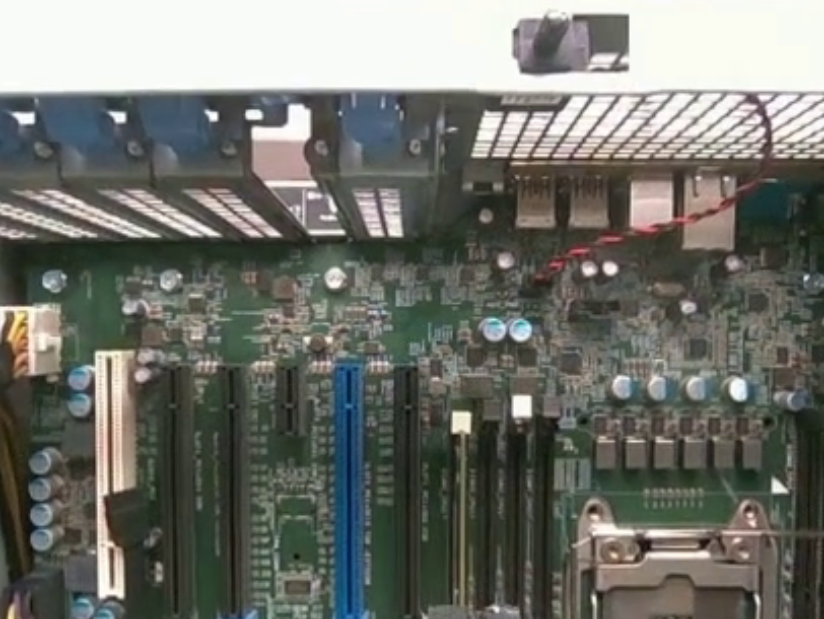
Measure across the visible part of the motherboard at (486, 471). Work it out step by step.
True size ≈ 27.4 cm
Endpoints: (36, 502), (799, 450)
Size in pixels = √((799 - 36)² + (502 - 450)²) = 765 px
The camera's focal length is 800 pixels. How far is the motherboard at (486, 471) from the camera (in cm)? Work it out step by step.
Depth = focal length × true size / size in pixels = 800 × 27.4 / 765 = 28.7 cm
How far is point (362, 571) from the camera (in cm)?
28.7
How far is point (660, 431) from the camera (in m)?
0.286
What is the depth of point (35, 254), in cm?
28.3
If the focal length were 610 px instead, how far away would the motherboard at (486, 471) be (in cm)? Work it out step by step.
Depth = focal length × true size / size in pixels = 610 × 27.4 / 765 = 21.8 cm
